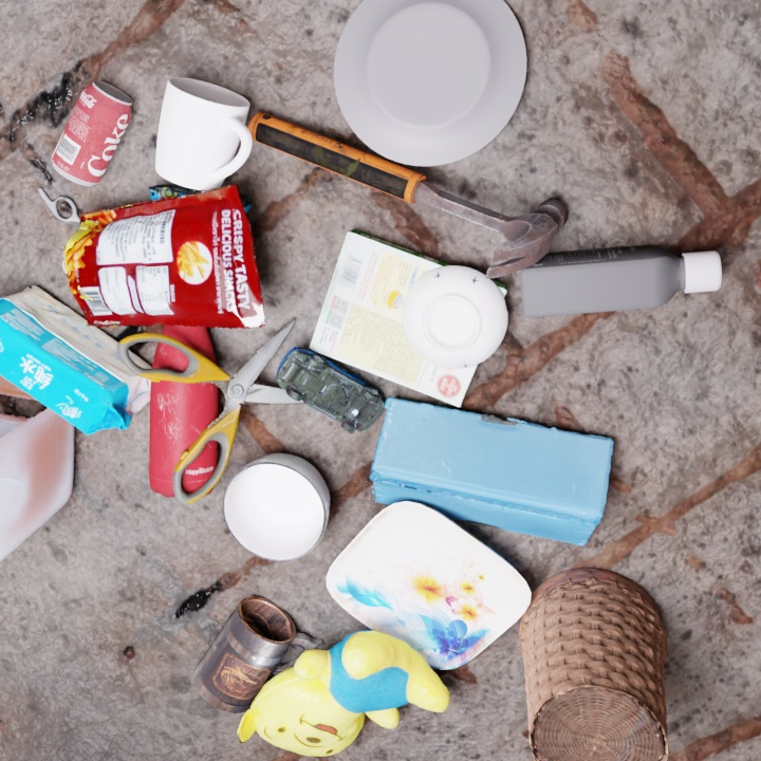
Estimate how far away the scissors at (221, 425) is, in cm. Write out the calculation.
Edges: (185, 343), (185, 503)
Actual size parallel to the image plane: about 16.5 cm
Size in pixels = 503 - 343 = 160 px
Focal length: about 970 px
Distance from the camera = focal length * actual size / size in pixels = 970 * 16.5 / 160 = 100.0 cm
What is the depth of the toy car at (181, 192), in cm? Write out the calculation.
Edges: (149, 190), (252, 206)
Actual size parallel to the image plane: about 10.6 cm
Size in pixels = sqrt((252 - 149)^2 + (206 - 190)^2) = 104 px
Distance from the camera = focal length * actual size / size in pixels = 970 * 10.6 / 104 = 98.9 cm
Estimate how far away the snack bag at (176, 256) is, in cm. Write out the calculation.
Edges: (63, 261), (256, 261)
Actual size parallel to the image plane: about 19.2 cm
Size in pixels = 256 - 63 = 193 px
Distance from the camera = focal length * actual size / size in pixels = 970 * 19.2 / 193 = 96.5 cm
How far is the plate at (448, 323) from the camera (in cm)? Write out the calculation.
Edges: (401, 316), (508, 316)
Actual size parallel to the image plane: about 10.4 cm
Size in pixels = 508 - 401 = 107 px
Distance from the camera = focal length * actual size / size in pixels = 970 * 10.4 / 107 = 94.3 cm
